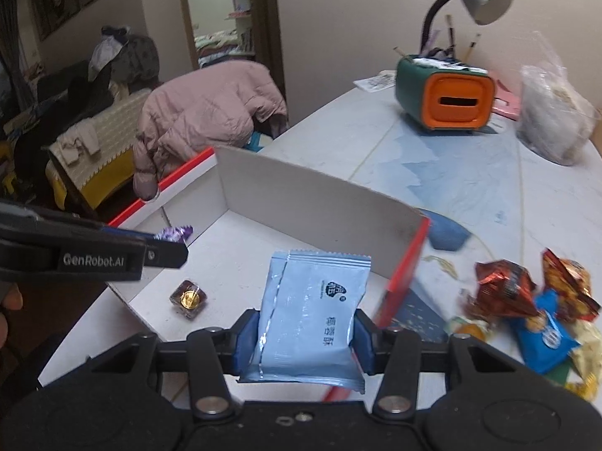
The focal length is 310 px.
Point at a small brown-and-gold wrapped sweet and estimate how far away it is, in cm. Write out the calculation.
Pixel: (189, 297)
Edge pixels: (177, 287), (201, 310)
Size in pixels = √((201 − 177)² + (310 − 287)²) = 33 px
Actual size ≈ 3.6 cm
Depth = focal length × actual size / size in pixels = 310 × 3.6 / 33 = 33.8 cm
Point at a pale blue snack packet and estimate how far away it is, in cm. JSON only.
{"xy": [311, 314], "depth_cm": 13.9}
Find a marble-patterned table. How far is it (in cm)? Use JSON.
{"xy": [561, 210], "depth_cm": 41.1}
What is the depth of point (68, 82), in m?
1.764
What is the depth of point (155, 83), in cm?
161.0
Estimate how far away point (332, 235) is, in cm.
35.4
